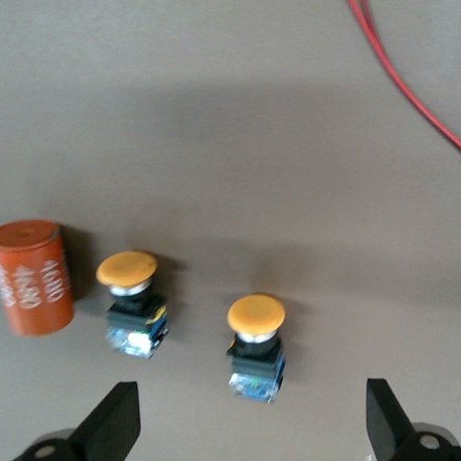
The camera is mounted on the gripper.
> I need the approach-axis distance from the fingertips to the orange cylinder. Report lengths in meters.
0.105
> What is the distance that the fingertips are from the yellow-capped button at column 254, row 315 (meters)?
0.100
> If I want the fingers aimed exactly at the orange cylinder, how do I shift them without going forward (meters)? Use signs: + is right and up.
(-0.166, +0.049)
